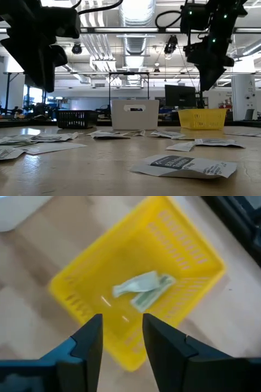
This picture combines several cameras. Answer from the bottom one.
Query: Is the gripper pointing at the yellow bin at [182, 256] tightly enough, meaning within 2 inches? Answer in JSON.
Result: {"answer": false}
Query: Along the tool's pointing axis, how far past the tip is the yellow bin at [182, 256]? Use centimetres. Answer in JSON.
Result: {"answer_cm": 12.6}
